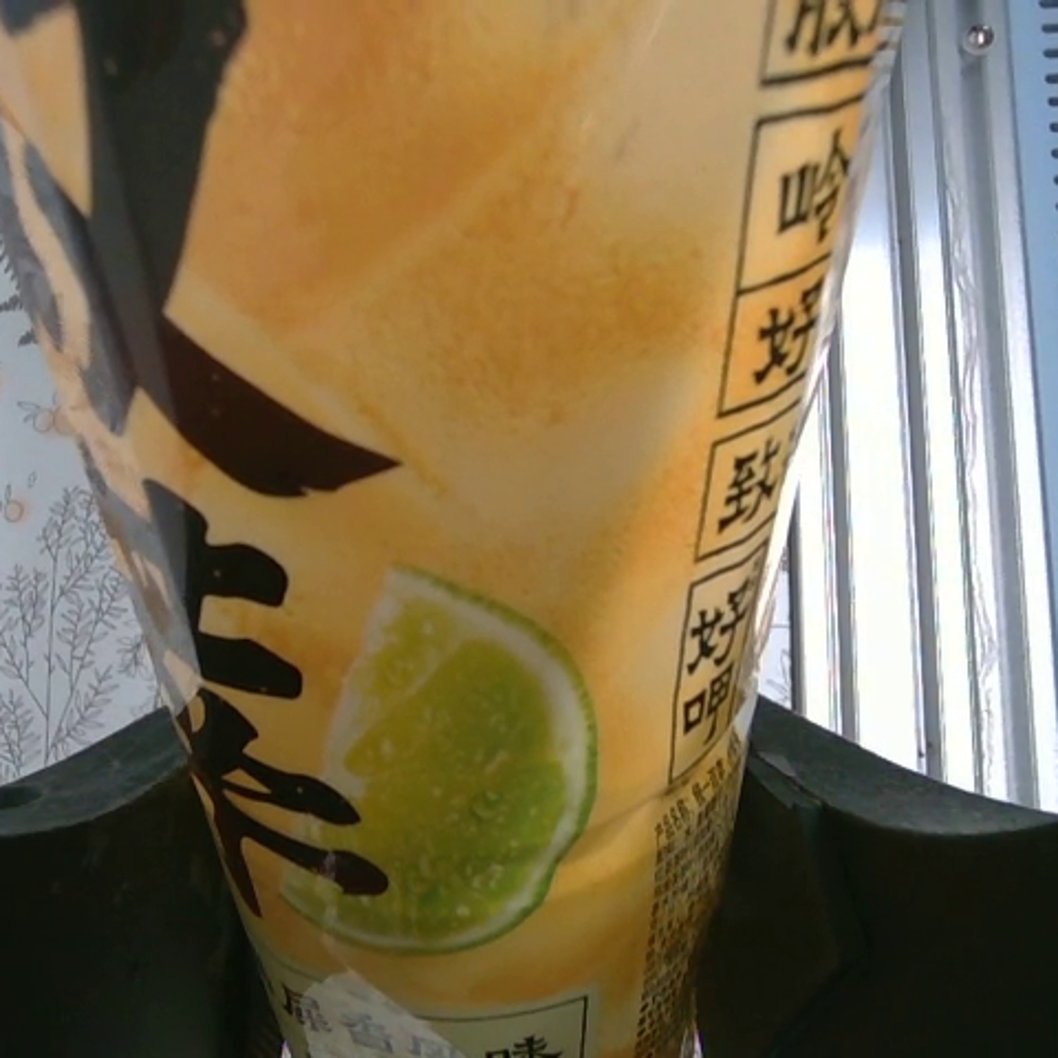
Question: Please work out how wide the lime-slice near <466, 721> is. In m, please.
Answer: 0.022 metres.

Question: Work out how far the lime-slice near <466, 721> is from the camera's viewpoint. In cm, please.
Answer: 6.5 centimetres.

